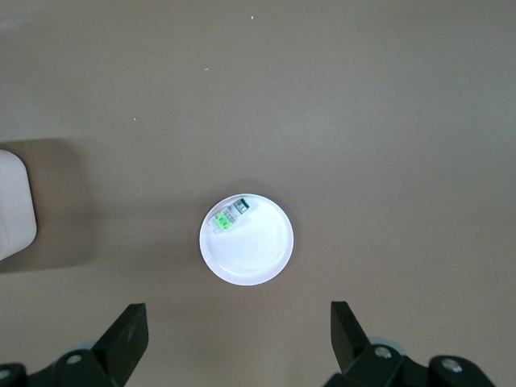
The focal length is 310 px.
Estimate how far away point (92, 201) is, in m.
0.613
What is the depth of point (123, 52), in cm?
58.2
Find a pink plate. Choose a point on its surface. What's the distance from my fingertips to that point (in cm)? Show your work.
Where the fingertips would meet: pixel (239, 308), depth ≈ 16.4 cm
Pink plate: pixel (258, 251), depth ≈ 62.8 cm
Ahead = object depth - fingertip depth = 62.8 - 16.4 = 46.4 cm
Right of the fingertips ≈ 0.8 cm
Down from the fingertips ≈ 5.4 cm
Total distance = sqrt(ahead^2 + right^2 + down^2) = sqrt(46.4^2 + 0.8^2 + 5.4^2) = 46.7 cm
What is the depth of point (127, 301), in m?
0.638
